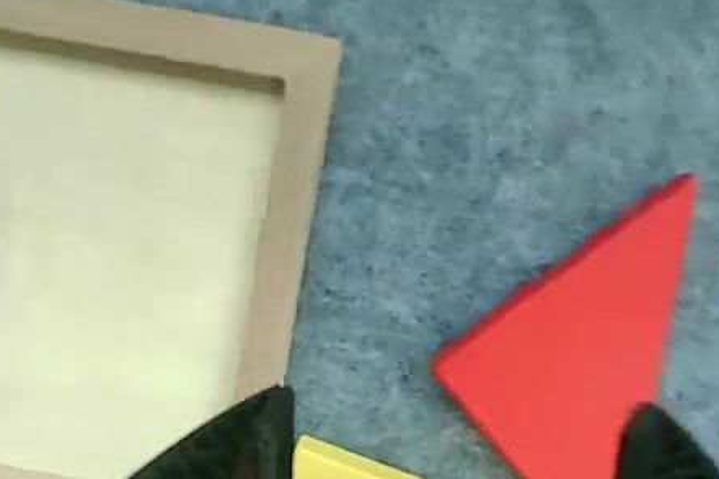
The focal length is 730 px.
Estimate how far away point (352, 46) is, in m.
0.16
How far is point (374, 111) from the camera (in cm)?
16.1
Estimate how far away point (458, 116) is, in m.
0.16
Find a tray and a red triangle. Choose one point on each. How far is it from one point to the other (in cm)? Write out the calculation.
Tray: pixel (299, 206), depth ≈ 15.7 cm
Red triangle: pixel (584, 352), depth ≈ 16.1 cm
Difference in the image plane ≈ 7.0 cm
Depth difference = 16.1 - 15.7 = 0.4 cm
Straight-line distance = √(difference in the image plane² + depth difference²) = √(7.0² + 0.4²) = 7.0 cm
